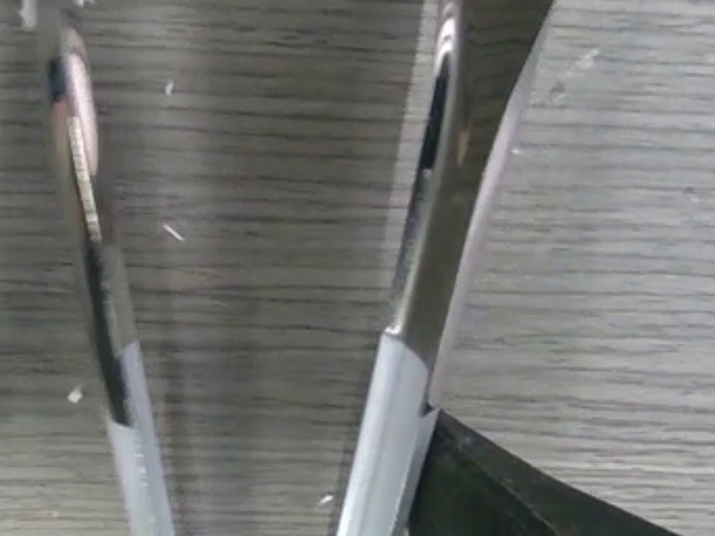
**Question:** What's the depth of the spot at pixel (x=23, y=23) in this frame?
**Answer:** around 11.7 cm

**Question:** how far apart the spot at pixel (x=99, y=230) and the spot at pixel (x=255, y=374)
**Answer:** around 3.6 cm

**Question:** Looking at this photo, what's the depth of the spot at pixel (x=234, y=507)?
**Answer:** around 16.0 cm

